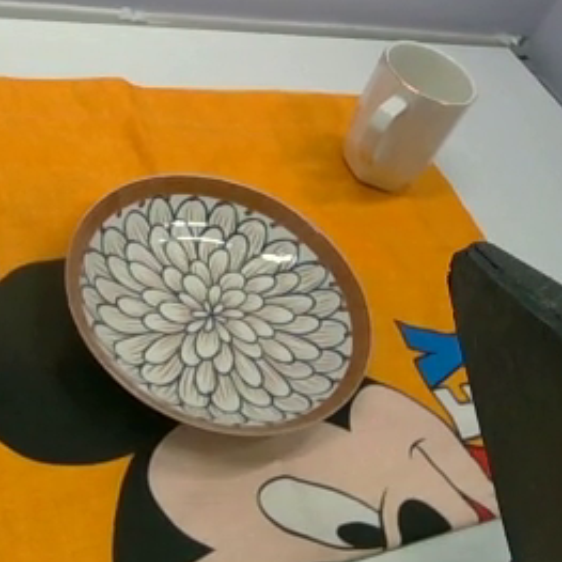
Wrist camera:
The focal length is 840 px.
Prompt: Tell me the distance from the viewpoint to the plate located at (216, 304).
A) 36.4 centimetres
B) 56.0 centimetres
Response: B)

Prompt: Would the plate located at (216, 304) make it through a 8.4 centimetres-wide passage?
A) Yes
B) No
Response: B)

Prompt: Hey, how wide's the white mug located at (415, 97)?
A) 7.8 centimetres
B) 35.7 centimetres
C) 3.6 centimetres
D) 16.7 centimetres
Response: A)

Prompt: Determine whether the white mug located at (415, 97) or the cloth located at (73, 533) is closer to the camera.
A) the cloth
B) the white mug
Response: A)

